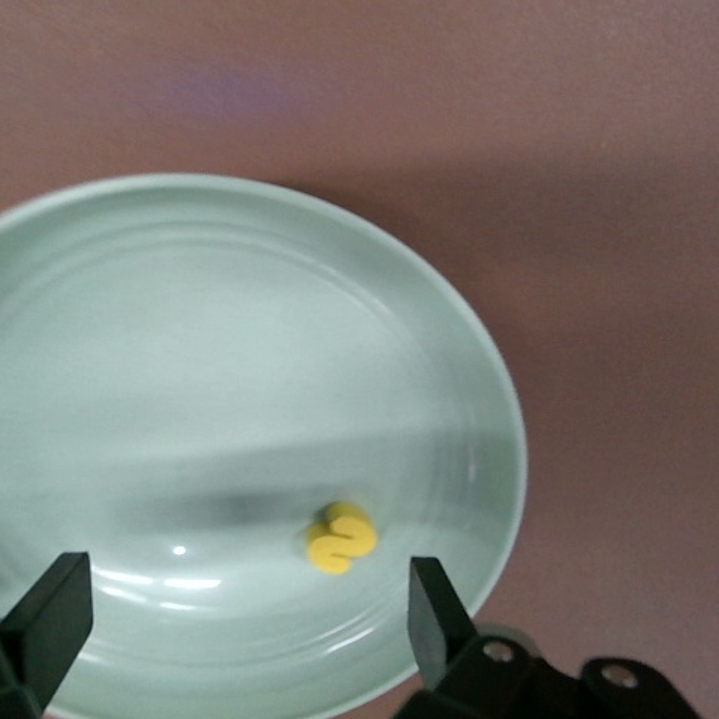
**Alignment to the round pale mint-green plate @ (x=147, y=367), two components please: lateral and vertical. (in mm) Roughly is fine.**
left: 34 millimeters, up: 56 millimeters

**how far ahead along the gripper direction is the round pale mint-green plate @ (x=147, y=367)
(in mm) Roughly is fine.**
23 millimeters

